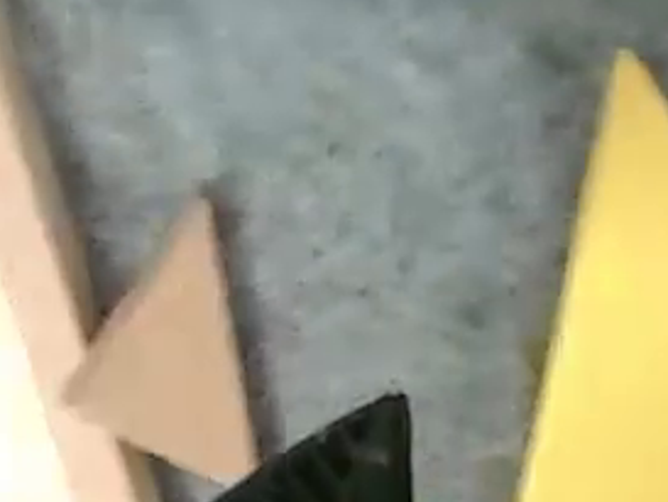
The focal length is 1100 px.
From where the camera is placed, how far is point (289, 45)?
15.8 centimetres

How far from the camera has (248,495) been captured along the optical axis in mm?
112

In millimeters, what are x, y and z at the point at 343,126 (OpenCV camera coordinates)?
(1, -18, 160)

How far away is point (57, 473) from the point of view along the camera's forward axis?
18.1cm

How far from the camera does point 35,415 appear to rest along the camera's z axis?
17.9cm

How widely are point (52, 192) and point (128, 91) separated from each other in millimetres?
18

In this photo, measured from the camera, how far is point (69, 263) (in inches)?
6.63

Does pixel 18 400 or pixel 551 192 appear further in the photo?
pixel 18 400

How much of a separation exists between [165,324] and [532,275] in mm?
54

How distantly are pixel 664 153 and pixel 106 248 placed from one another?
3.28 inches

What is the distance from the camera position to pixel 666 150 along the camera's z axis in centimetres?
15.0

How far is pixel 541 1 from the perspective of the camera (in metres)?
0.151

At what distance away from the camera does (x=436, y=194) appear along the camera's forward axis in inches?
6.32

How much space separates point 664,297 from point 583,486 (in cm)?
3.3

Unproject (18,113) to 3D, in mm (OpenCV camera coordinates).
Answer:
(-43, -19, 163)

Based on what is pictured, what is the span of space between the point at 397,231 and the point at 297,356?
25 mm

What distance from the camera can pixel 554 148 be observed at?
0.156 metres

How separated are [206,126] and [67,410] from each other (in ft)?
0.153

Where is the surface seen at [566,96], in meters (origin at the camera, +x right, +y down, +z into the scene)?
(0.033, -0.022, 0.153)
